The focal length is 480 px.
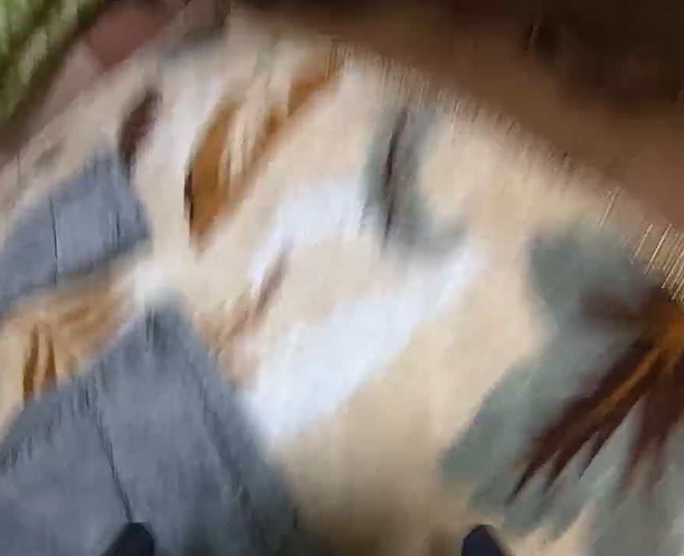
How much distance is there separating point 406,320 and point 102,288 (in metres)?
0.182

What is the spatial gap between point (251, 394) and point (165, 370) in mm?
44

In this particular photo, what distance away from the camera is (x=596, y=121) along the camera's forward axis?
0.731ft

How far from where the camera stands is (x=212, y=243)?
25.5cm

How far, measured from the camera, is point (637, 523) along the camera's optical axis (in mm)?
116

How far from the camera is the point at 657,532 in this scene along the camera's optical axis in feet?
0.367

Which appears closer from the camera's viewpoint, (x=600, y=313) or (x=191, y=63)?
(x=600, y=313)

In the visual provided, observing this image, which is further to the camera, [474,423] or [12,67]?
[12,67]

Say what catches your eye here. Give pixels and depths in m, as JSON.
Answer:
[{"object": "jeans", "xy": [108, 472], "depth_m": 0.175}]

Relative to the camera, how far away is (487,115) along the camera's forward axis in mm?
244

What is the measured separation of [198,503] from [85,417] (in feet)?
0.273

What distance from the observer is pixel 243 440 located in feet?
0.555

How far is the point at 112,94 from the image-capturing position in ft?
1.600

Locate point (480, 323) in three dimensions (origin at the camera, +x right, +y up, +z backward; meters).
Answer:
(0.052, -0.015, -0.173)

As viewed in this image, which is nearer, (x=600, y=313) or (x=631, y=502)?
(x=631, y=502)

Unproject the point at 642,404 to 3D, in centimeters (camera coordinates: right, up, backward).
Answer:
(10.5, -3.6, -13.8)

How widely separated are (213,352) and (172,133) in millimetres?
229

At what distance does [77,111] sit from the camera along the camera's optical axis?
0.520 meters
